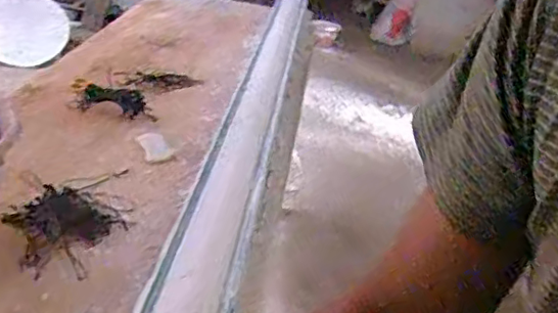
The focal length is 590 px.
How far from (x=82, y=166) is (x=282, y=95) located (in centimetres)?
53.4

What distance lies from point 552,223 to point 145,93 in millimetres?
1215

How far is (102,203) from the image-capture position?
98.5 cm

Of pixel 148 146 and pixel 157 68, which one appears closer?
pixel 148 146

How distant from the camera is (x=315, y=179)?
2.791m

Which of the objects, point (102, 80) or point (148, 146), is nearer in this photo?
point (148, 146)

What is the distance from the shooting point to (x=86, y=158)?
3.575 ft

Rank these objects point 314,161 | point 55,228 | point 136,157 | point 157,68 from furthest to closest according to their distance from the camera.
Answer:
1. point 314,161
2. point 157,68
3. point 136,157
4. point 55,228

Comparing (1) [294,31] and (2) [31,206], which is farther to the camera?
(1) [294,31]

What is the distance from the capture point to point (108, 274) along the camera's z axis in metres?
0.844

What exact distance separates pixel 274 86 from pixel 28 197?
2.233 feet

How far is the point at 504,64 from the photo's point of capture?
0.955ft

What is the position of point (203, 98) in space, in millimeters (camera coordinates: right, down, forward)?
(-184, -142, 1452)

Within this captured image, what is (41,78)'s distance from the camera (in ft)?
4.670

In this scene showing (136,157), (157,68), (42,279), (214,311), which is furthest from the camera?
(157,68)

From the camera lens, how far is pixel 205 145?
1220 mm

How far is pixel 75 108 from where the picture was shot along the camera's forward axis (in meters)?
1.291

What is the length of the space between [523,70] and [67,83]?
4.319 ft

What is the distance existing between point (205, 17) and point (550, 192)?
1.955 m

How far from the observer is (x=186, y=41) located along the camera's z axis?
6.048 feet

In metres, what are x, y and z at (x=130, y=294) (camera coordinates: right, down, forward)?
(-0.200, 0.184, 0.810)

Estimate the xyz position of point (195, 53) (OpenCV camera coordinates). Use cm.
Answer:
(-24.6, -30.3, 174.3)

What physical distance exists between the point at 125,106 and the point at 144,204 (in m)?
0.375
